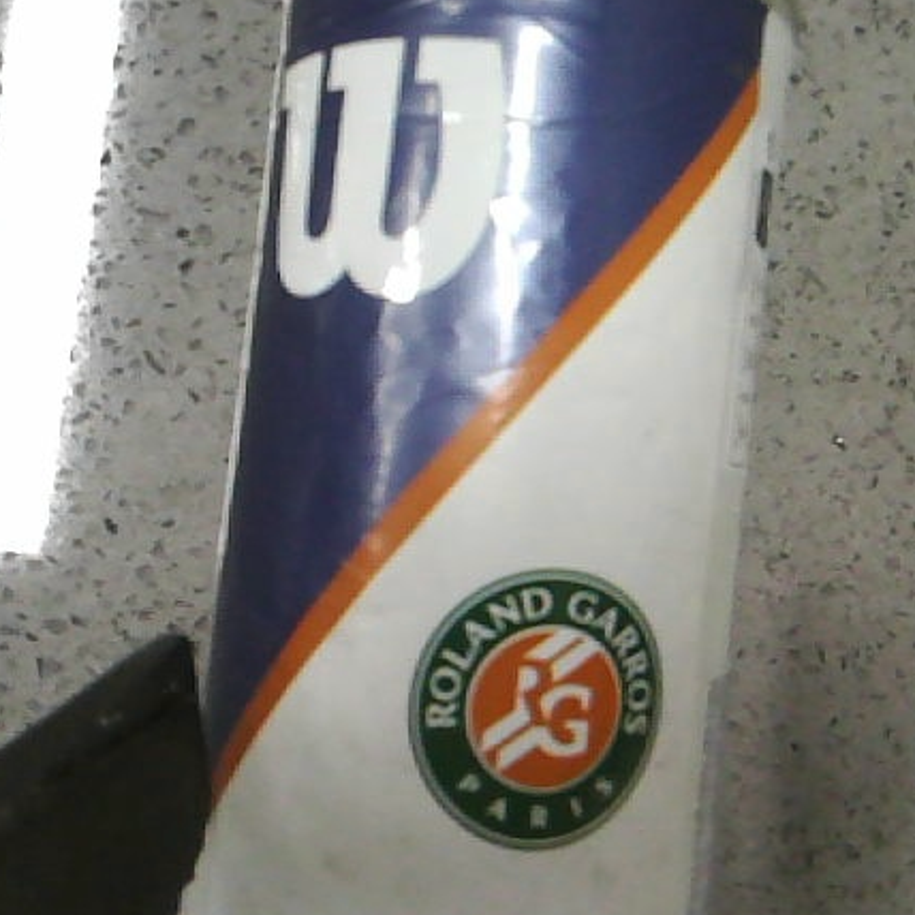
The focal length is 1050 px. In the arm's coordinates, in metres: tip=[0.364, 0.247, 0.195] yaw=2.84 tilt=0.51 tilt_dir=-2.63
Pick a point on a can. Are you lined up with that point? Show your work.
Can: pixel (514, 439)
Spot straight below the gripper: (573, 700)
Gap right in the picture ≈ -0.006 m
Gap up in the picture ≈ 0.030 m
Picture right, in the arm's axes = (cos(yaw), sin(yaw)) = (cos(2.84), sin(2.84)) = (-0.955, 0.297)
Picture up, in the arm's axes = (-sin(yaw), cos(yaw)) = (-0.297, -0.955)
Move = gap right × picture right + gap up × picture up = -0.006 × (-0.955, 0.297) + 0.030 × (-0.297, -0.955) = (-0.003, -0.030) m
Target = tip + move = (0.364, 0.247) + (-0.003, -0.030) = (0.361, 0.217) m
Distance to move = √((-0.003)² + (-0.030)²) = 0.030 m
Lined up (within 0.02 m)? 0.030 ≥ 0.02, so no
